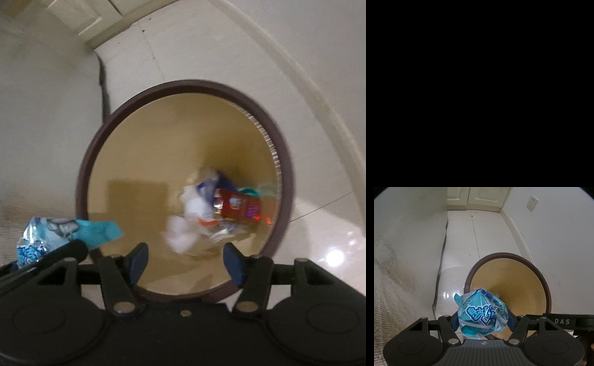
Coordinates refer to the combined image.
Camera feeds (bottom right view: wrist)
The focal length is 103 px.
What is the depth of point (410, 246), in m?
0.177
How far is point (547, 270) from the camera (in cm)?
46.2
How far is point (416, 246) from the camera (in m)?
0.205
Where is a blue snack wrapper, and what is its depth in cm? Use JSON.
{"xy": [481, 311], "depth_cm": 11.2}
